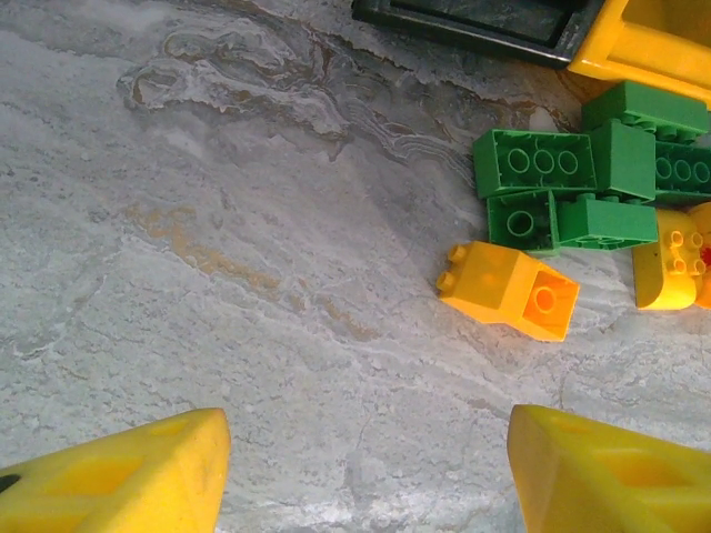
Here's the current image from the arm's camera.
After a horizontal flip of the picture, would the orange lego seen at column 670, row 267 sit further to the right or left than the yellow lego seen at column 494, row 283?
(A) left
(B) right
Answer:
(A)
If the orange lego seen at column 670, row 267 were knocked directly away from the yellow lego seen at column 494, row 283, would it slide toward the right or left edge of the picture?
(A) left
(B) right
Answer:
(B)
